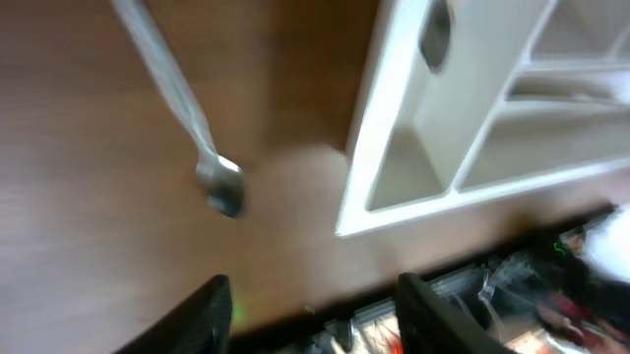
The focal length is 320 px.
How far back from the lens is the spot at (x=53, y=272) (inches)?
About 8.1 in from the camera.
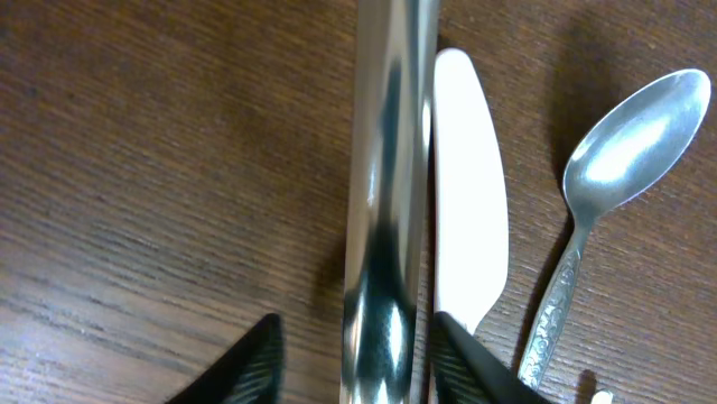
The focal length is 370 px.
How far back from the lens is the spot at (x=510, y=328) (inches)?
About 4.6 in from the camera.
